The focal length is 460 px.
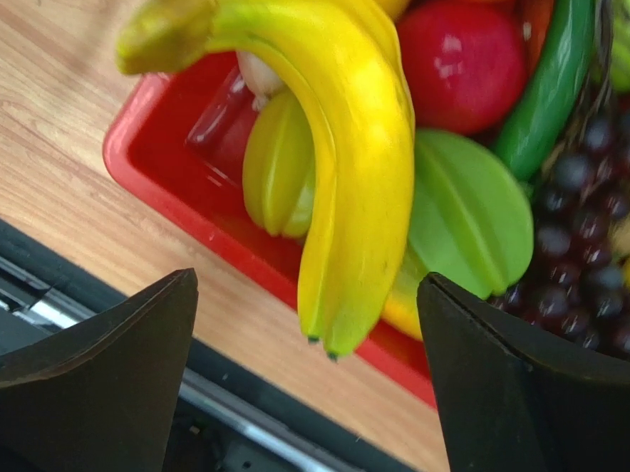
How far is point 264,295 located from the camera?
1.105ft

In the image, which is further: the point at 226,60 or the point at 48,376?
the point at 226,60

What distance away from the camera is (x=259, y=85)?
10.13 inches

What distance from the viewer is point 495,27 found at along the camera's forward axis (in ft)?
0.74

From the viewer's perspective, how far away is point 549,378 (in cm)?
6.8

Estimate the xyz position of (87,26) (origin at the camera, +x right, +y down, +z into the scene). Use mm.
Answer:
(-148, -136, 290)

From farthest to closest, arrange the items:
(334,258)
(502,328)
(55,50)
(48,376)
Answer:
1. (55,50)
2. (334,258)
3. (502,328)
4. (48,376)

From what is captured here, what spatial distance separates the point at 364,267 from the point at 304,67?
0.288 feet

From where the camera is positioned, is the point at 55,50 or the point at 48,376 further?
the point at 55,50

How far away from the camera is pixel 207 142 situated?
30.7 cm

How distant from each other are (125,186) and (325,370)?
203 millimetres

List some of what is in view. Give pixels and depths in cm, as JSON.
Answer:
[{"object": "red apple", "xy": [461, 63], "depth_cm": 22.5}]

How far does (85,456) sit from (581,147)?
25.5cm

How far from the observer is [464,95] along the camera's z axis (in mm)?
230

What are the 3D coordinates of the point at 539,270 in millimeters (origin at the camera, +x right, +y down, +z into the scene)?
(125, 19, 258)

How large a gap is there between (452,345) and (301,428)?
0.29 metres

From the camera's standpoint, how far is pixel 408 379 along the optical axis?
0.873 ft

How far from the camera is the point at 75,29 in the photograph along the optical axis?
0.29m
